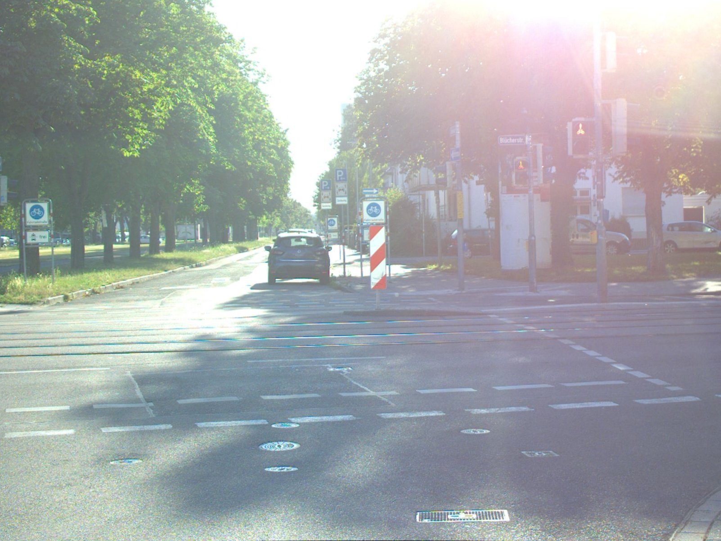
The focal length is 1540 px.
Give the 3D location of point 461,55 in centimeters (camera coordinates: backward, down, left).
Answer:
(-4403, -608, -288)

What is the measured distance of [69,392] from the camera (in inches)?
552

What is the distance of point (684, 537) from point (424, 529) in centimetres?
130

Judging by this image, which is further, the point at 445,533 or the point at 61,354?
the point at 61,354

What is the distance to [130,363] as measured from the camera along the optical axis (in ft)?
54.2

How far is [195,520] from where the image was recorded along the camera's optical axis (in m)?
8.22

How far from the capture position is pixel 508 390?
44.8 feet

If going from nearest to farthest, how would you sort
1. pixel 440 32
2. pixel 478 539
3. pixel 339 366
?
pixel 478 539
pixel 339 366
pixel 440 32

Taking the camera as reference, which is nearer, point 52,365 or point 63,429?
point 63,429

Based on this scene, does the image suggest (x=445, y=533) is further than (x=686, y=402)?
No

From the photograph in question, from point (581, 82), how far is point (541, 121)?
1441 millimetres

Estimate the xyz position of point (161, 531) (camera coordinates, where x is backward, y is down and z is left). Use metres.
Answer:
(-7.96, 1.34, 1.03)

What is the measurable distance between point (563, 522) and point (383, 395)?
5381 millimetres

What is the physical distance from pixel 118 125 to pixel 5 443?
41.9m

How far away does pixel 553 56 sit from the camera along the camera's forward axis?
3316cm

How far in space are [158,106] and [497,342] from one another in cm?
3767

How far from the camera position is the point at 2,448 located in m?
10.9

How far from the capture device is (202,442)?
10885 millimetres

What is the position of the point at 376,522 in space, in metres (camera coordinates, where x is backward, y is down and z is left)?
(-8.14, 1.32, -0.09)

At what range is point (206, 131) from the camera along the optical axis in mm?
68790

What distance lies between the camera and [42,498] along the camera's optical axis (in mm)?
8913

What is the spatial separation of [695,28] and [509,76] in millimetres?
6247

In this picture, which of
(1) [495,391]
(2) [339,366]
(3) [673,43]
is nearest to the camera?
(1) [495,391]
